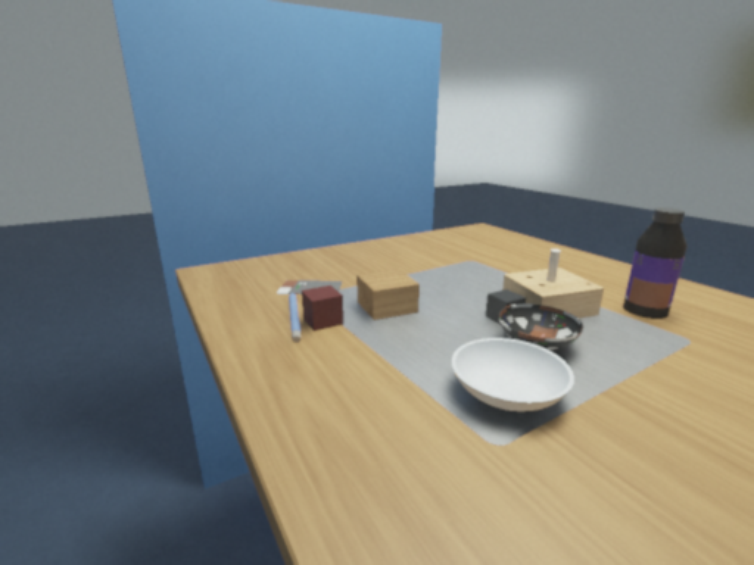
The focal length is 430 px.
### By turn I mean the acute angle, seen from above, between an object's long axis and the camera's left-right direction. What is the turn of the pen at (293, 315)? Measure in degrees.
~77°

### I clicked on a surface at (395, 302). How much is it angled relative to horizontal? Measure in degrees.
~90°

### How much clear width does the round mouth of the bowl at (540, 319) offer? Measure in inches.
~3 inches

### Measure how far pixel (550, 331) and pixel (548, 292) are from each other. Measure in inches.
~2 inches

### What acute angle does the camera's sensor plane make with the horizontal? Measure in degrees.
~69°

